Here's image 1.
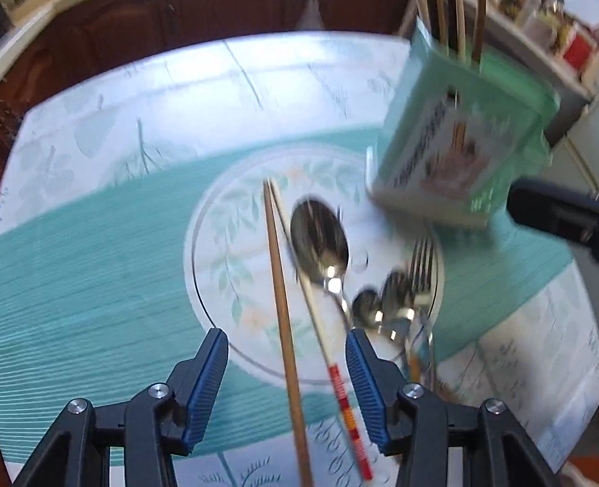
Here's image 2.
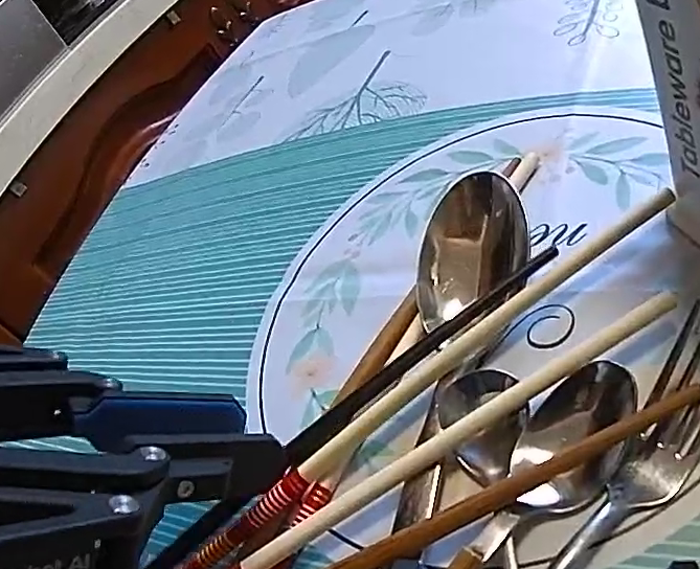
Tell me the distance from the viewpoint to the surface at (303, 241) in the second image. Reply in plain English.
Looks like 28.4 cm.

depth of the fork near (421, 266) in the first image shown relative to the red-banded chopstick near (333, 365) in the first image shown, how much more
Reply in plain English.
Roughly 3.5 cm farther from the camera.

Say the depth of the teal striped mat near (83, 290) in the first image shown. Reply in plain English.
Around 14.8 cm.

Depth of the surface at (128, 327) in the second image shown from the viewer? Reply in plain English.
Its depth is about 32.3 cm.

